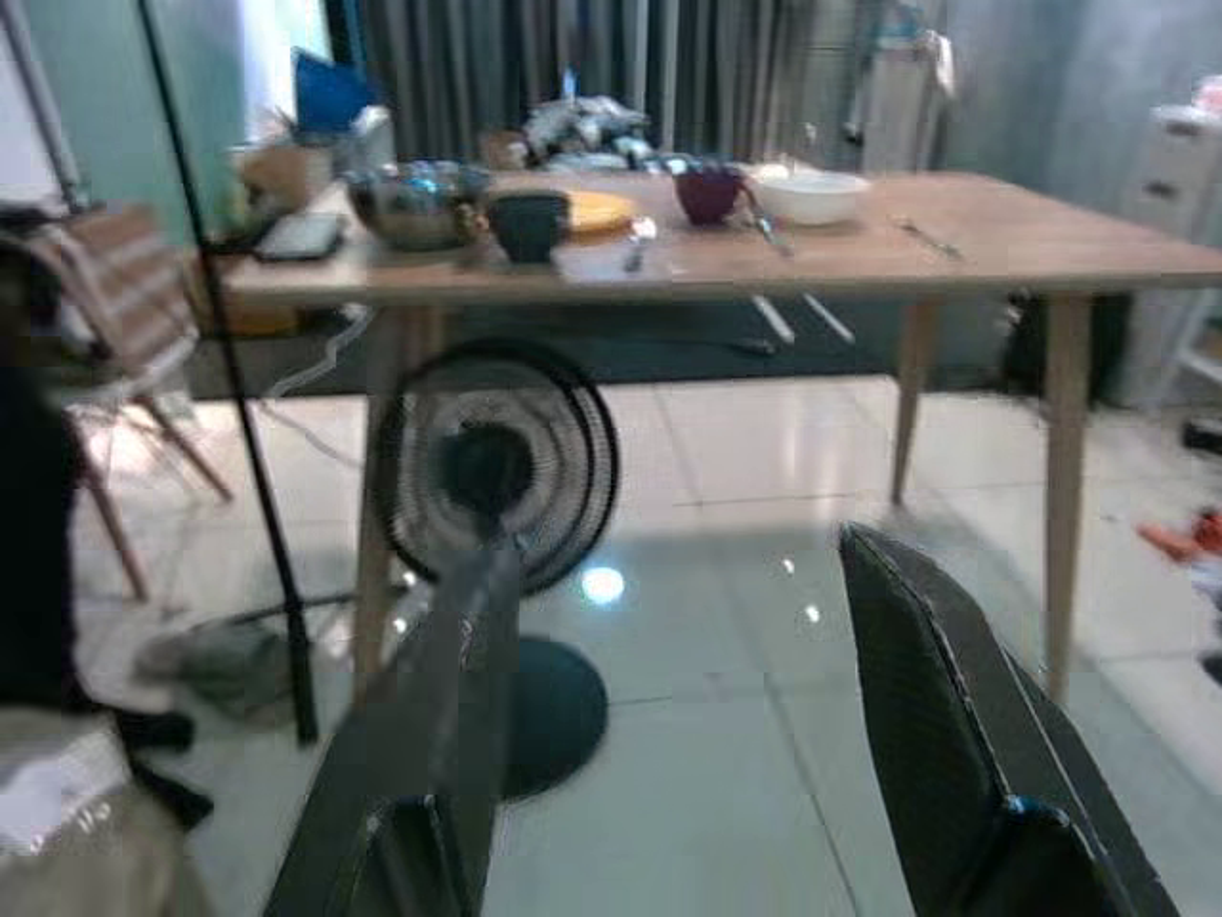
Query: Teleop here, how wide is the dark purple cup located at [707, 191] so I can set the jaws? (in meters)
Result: 0.075 meters
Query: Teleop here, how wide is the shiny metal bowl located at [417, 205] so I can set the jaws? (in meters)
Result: 0.134 meters
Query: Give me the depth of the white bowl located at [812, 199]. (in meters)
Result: 0.915 meters
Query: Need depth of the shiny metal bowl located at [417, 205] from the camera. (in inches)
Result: 32.2 inches
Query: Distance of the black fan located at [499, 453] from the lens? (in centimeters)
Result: 92.9 centimeters
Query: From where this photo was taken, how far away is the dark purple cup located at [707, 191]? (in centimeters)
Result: 92.3 centimeters
